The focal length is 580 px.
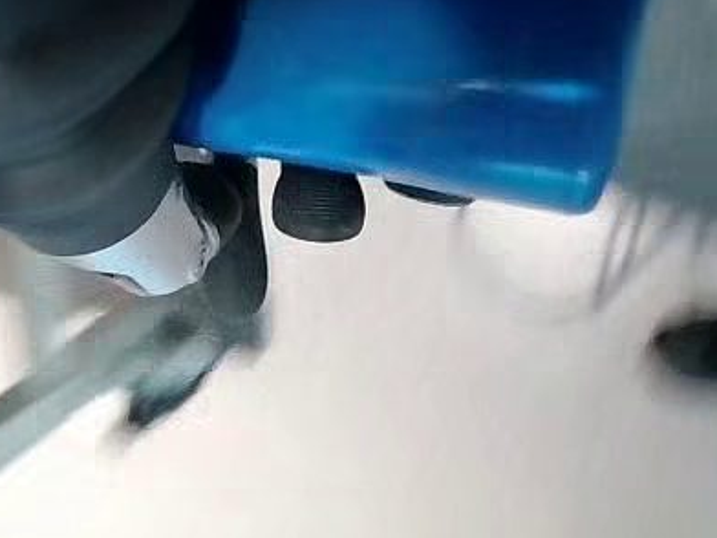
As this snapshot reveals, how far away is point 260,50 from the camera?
0.078 meters

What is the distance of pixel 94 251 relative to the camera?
7.6 cm

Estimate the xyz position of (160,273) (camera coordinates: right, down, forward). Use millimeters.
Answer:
(-33, 1, 93)

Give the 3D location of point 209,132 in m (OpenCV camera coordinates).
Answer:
(-0.022, -0.020, 0.083)

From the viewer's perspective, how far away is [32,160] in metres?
0.060

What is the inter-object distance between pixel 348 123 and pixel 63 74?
3.6 cm

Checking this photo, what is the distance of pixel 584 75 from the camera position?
0.068 m

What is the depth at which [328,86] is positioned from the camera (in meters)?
0.076

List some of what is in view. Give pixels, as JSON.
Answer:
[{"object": "blue crank handle", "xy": [417, 63]}]

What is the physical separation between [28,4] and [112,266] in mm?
43

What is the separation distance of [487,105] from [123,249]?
0.169 feet

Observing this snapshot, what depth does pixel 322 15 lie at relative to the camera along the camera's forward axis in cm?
7.6

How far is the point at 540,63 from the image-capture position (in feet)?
0.225

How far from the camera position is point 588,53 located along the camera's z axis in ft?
0.222
